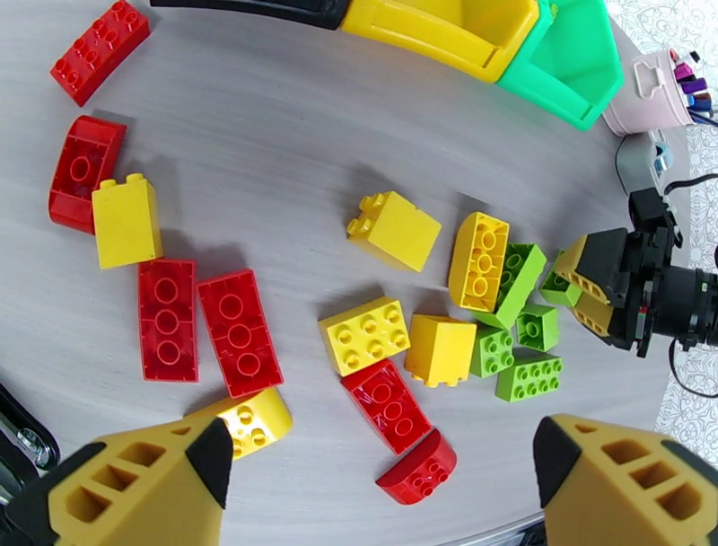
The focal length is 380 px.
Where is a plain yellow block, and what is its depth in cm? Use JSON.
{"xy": [128, 237], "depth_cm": 15.2}
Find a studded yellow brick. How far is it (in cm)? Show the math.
Location: (364, 334)
Endpoints: (328, 350), (404, 320)
Apparent size = sqrt((404 - 328)^2 + (350 - 320)^2) = 82 px
Real size: about 4.9 cm
Depth = focal length * real size / apparent size = 380 * 4.9 / 82 = 22.7 cm
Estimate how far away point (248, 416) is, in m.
0.191
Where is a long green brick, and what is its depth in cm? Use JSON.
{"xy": [524, 262], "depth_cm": 26.6}
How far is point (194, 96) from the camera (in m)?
0.188
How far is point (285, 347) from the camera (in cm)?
21.8
